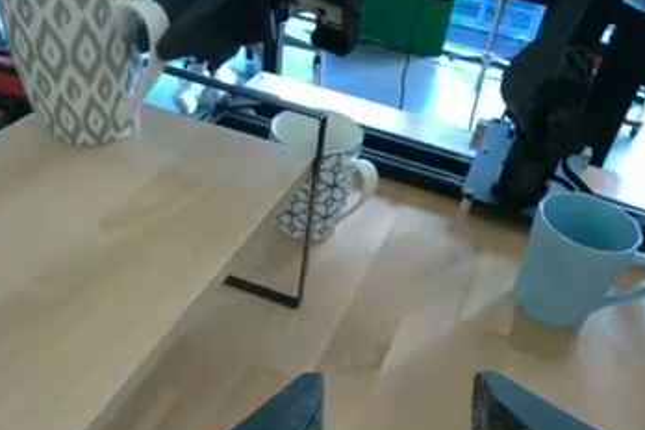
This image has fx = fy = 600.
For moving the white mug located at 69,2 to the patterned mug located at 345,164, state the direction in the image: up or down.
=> Down.
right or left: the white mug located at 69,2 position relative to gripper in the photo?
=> Left.
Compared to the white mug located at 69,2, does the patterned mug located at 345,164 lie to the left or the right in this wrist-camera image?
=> Right.
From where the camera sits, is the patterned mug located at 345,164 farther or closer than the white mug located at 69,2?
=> Farther.
